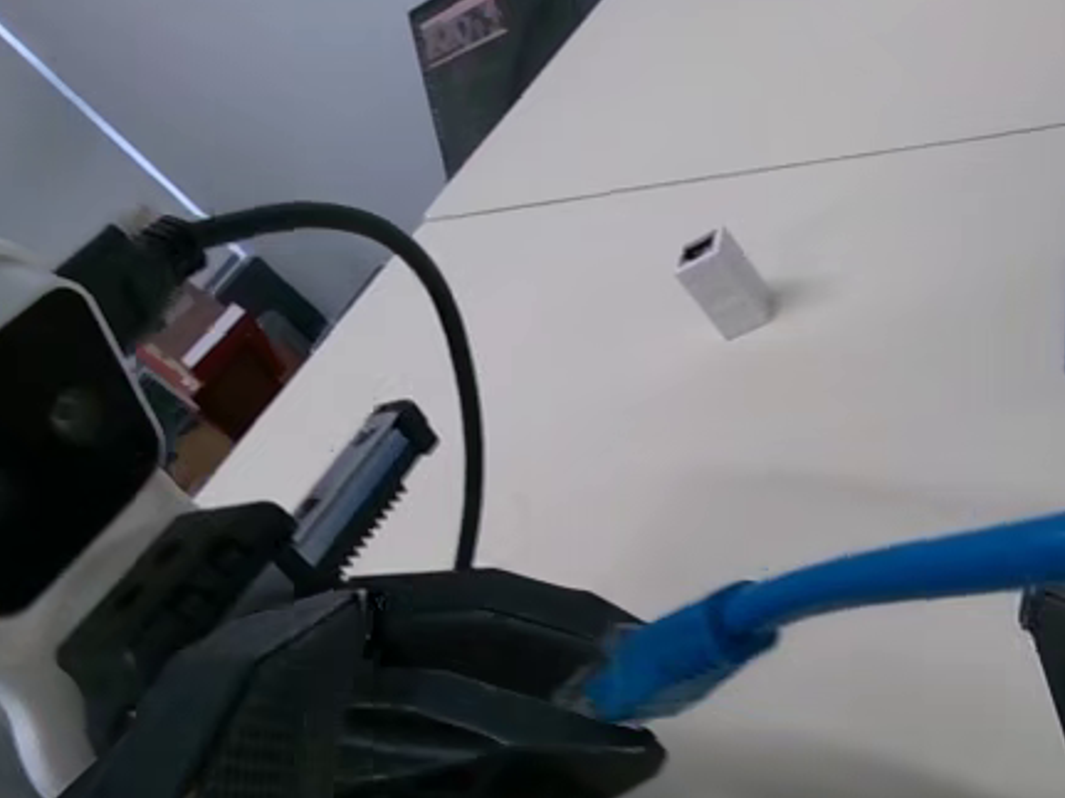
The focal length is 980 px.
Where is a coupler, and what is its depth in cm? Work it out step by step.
Pixel: (722, 282)
Edge pixels: (698, 304), (752, 265)
Span in the image = √((752 - 698)² + (304 - 265)²) = 67 px
Real span ≈ 2.3 cm
Depth = focal length × real span / span in the image = 980 × 2.3 / 67 = 33.6 cm
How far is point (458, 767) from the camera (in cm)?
12.9
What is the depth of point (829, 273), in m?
0.339
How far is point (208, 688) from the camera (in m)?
0.072
